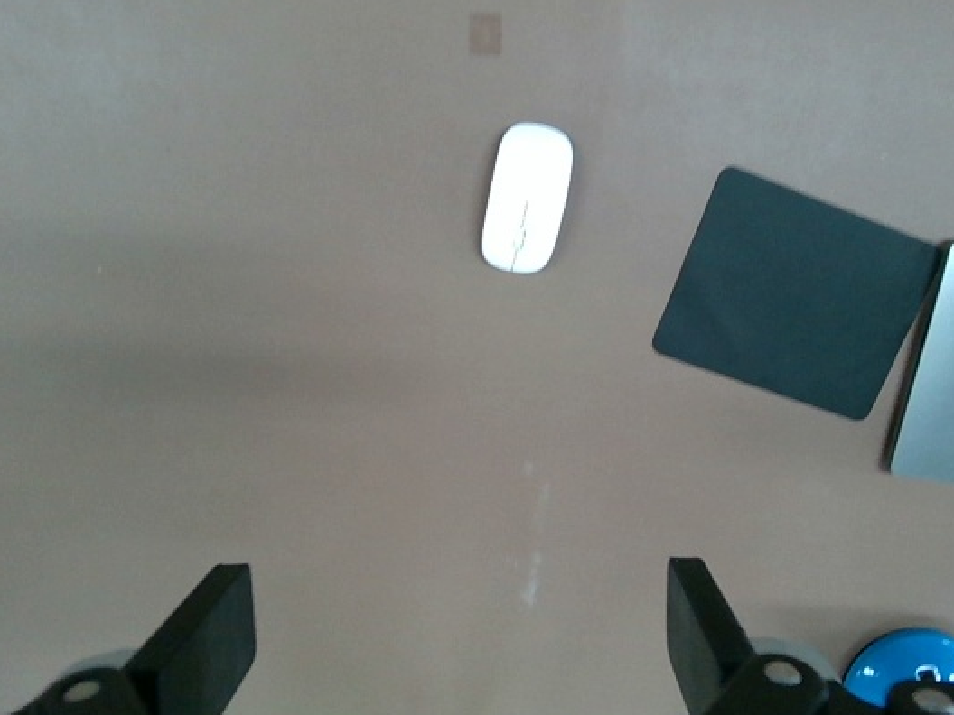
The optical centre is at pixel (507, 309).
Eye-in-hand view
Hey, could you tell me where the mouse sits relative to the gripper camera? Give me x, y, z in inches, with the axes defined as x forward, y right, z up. (20.5, 0.8, 4.5)
